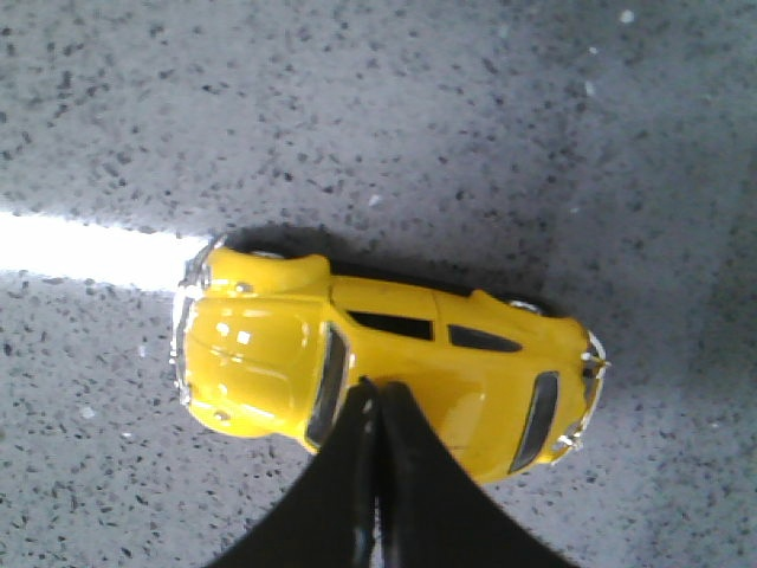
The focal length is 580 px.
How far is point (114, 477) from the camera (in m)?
0.17
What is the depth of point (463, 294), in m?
0.16
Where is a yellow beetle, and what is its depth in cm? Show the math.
Location: (277, 334)
Edges: (174, 325), (594, 407)
Span in pixels = √((594 − 174)² + (407 − 325)²) = 428 px
True span ≈ 10.5 cm
Distance = focal length × true span / span in pixels = 580 × 10.5 / 428 = 14.2 cm
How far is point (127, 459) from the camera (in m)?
0.17
